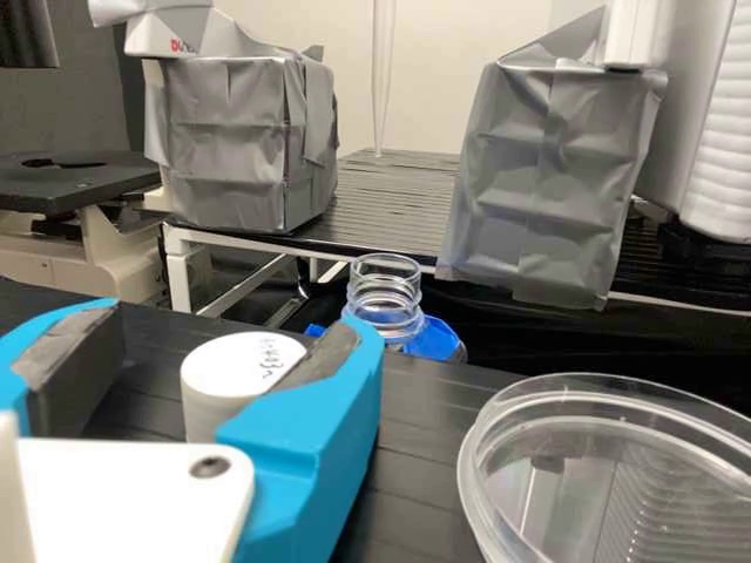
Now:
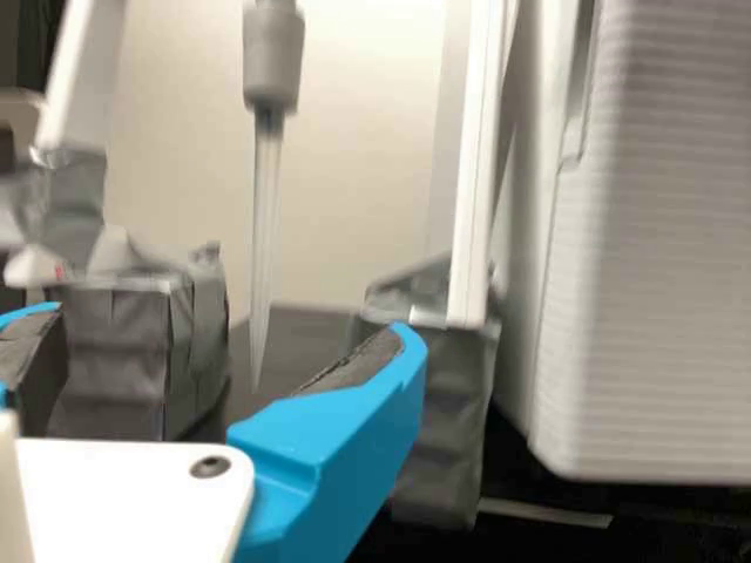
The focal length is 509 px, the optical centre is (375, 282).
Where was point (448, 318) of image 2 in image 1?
[607, 60]
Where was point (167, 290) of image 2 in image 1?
[281, 60]
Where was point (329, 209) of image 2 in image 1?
[427, 44]
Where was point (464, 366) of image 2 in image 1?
[616, 123]
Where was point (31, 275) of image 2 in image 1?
[147, 45]
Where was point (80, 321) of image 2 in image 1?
[198, 100]
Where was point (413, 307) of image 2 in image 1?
[559, 60]
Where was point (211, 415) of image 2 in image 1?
[322, 219]
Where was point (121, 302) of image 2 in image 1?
[237, 77]
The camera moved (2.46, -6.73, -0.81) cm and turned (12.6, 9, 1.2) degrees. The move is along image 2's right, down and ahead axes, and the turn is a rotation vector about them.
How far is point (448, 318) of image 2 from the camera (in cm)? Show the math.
Match in image 1: (607, 60)
Lens distortion: small
With the camera's turn undone = (607, 60) rotated by (-12.6, -9, -1.2) degrees = (502, 188)
Shift in y = 188 - 318 = -130 px
Pixels from centre = 188 - 282 = -94 px
Depth = (focal length * move down - pixels from centre * move ahead) / shift = (509 * (-6.73) - (-94) * (-0.81)) / (-130) = (-3425.57 - 76.14) / (-130) = -3501.71 / (-130) = 26.9 cm
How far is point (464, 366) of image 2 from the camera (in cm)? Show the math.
Match in image 1: (616, 123)
Lens distortion: small
With the camera's turn undone = (616, 123) rotated by (-12.6, -9, -1.2) degrees = (514, 242)
Shift in y = 242 - 366 = -124 px
Pixels from centre = 242 - 282 = -40 px
Depth = (focal length * move down - pixels from centre * move ahead) / shift = (509 * (-6.73) - (-40) * (-0.81)) / (-124) = (-3425.57 - 32.4) / (-124) = -3457.97 / (-124) = 27.9 cm
